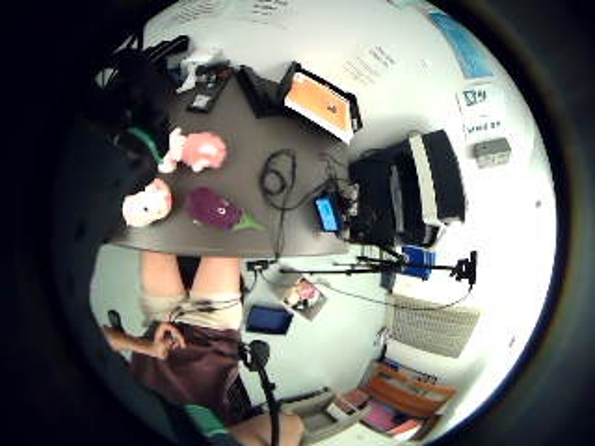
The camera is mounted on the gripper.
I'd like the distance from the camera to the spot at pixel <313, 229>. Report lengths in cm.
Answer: I'd estimate 46.9 cm.
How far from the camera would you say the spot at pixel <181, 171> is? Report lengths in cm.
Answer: Its depth is about 27.8 cm.
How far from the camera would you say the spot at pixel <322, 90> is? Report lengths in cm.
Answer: That's 42.8 cm.
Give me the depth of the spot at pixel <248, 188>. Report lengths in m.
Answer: 0.371 m from the camera.
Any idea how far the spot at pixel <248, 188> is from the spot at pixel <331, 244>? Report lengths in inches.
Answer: Just about 13.6 in.
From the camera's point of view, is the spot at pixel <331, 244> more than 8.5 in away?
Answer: yes
